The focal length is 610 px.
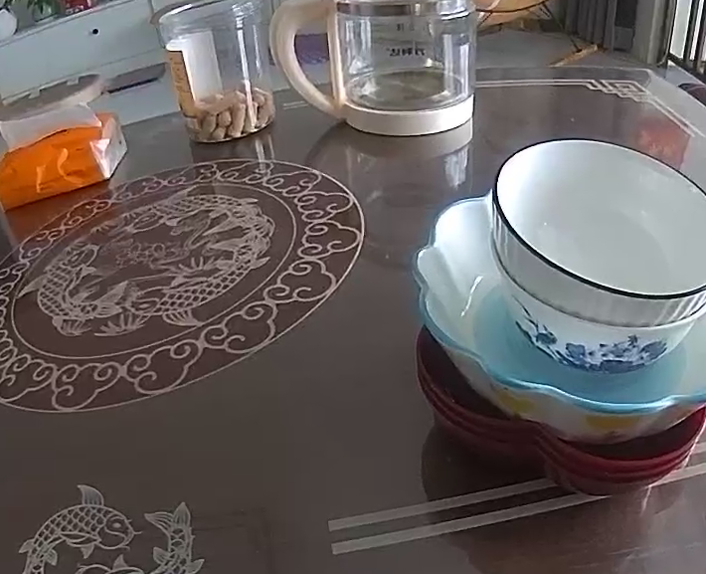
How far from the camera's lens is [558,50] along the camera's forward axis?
2418mm

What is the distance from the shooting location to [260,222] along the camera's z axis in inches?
20.61

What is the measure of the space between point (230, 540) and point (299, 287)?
0.660ft

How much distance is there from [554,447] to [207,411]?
20.8cm

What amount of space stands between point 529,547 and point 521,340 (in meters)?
0.101

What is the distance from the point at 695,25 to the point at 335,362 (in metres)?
2.408

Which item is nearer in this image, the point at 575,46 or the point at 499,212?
the point at 499,212

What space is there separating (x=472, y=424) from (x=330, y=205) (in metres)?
0.299

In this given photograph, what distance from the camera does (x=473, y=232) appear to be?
0.326 meters

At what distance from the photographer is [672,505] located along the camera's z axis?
0.272 metres

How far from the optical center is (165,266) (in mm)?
491

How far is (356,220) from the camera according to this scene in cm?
50.8

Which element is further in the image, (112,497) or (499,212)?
(112,497)

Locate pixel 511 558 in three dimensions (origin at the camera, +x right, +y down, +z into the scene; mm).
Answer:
(75, 128, 264)

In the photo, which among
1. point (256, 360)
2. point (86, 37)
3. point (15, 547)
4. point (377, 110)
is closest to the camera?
point (15, 547)

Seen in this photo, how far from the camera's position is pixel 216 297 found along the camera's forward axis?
17.62 inches

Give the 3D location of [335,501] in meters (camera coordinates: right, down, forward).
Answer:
(-0.010, 0.109, 0.300)

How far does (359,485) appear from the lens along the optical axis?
0.307 meters

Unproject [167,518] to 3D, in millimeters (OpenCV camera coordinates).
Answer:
(-103, 120, 303)

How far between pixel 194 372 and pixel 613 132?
0.507 meters

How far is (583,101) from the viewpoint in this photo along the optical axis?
2.290 feet

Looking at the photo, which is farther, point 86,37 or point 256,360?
point 86,37

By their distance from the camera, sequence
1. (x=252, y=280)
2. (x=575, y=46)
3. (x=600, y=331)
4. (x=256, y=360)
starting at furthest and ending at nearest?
(x=575, y=46) → (x=252, y=280) → (x=256, y=360) → (x=600, y=331)
